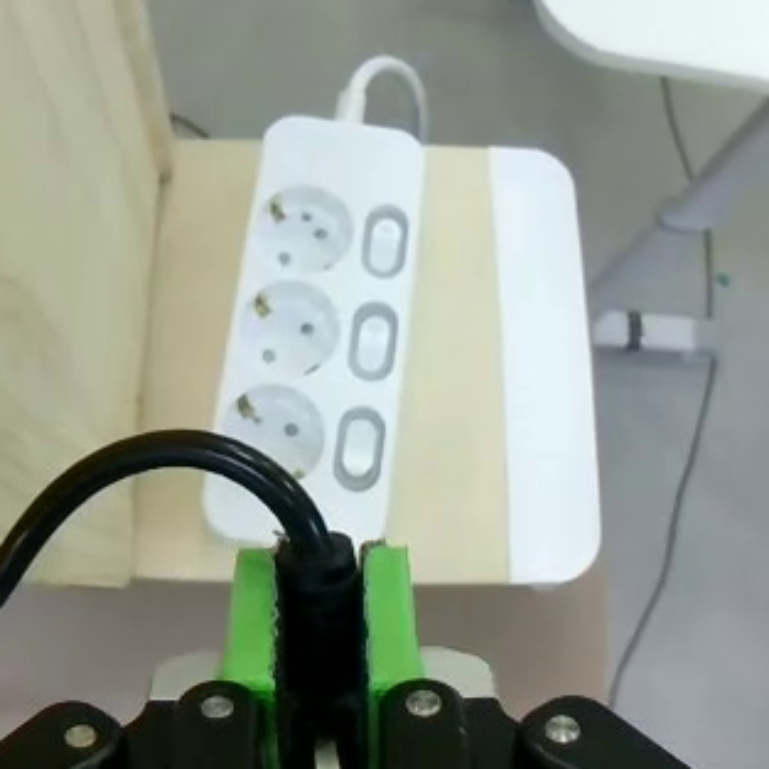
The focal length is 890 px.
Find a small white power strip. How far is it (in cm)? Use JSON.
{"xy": [320, 315], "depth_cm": 34.5}
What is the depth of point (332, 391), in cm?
33.5
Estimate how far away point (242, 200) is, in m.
0.401
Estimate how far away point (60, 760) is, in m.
0.093
